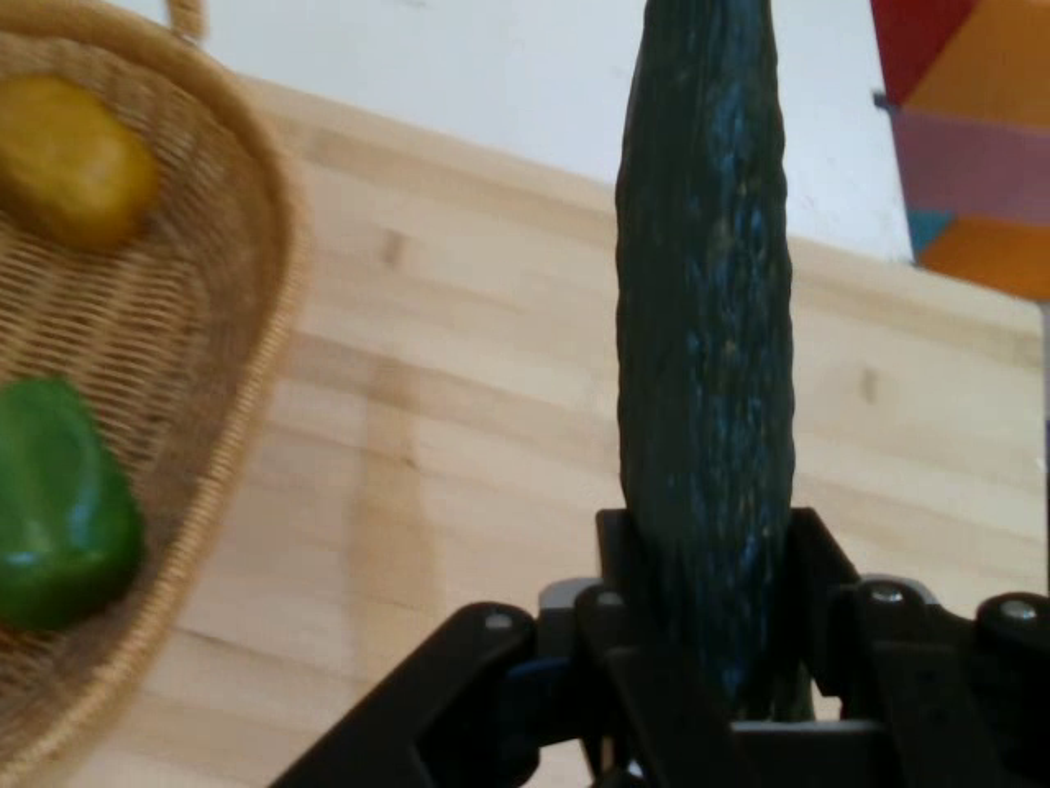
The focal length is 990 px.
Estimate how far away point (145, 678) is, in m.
0.389
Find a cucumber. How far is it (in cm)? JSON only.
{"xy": [707, 329], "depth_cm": 15.7}
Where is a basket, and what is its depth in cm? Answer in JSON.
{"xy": [246, 329], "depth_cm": 43.2}
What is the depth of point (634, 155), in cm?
16.4
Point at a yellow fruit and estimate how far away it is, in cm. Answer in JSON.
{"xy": [71, 160], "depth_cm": 40.9}
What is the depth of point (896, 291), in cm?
54.1
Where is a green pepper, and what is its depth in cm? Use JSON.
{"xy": [56, 499], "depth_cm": 33.8}
